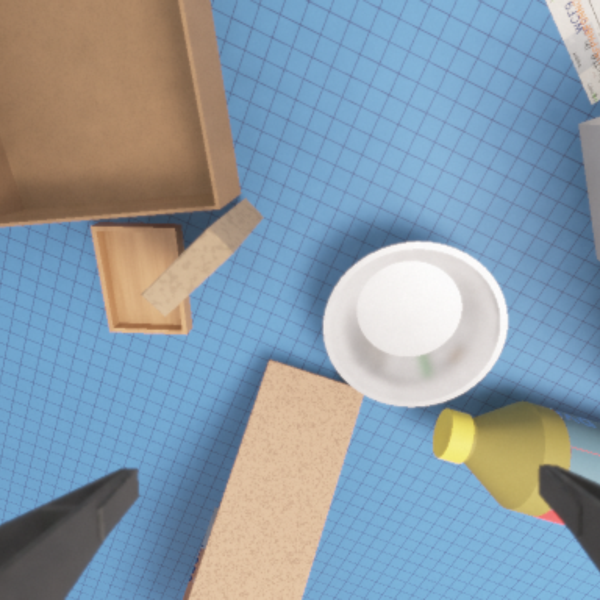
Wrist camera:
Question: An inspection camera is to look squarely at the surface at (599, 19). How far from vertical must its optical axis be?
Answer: 0 degrees

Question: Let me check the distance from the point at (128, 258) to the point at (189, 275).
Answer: 0.097 metres

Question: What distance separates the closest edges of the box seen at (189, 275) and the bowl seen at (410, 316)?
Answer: 0.052 metres

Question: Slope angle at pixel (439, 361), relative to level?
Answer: 47 degrees

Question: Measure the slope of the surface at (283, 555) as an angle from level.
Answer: 30 degrees

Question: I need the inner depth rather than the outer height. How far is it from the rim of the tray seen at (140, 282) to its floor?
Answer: 0.008 metres

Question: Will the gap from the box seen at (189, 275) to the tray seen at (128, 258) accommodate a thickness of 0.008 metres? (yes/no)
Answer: No

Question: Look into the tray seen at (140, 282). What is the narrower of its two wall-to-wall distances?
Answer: 0.044 metres

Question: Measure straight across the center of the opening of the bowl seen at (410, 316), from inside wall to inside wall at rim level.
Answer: 0.093 metres

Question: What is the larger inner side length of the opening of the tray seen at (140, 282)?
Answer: 0.062 metres

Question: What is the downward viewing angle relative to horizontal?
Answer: 67 degrees

